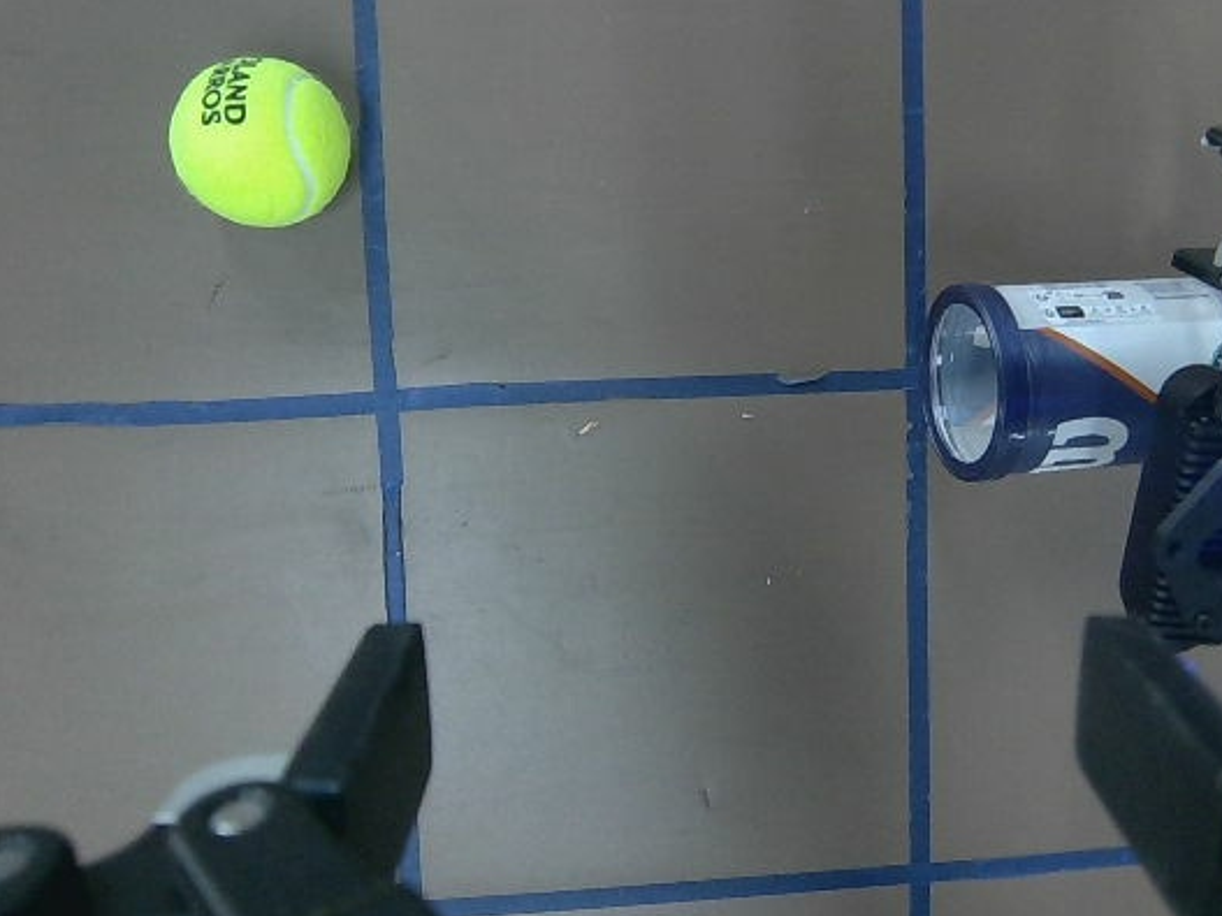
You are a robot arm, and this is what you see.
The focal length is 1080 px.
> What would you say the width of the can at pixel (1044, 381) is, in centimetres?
6.2 cm
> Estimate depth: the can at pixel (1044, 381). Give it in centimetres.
35.0 cm
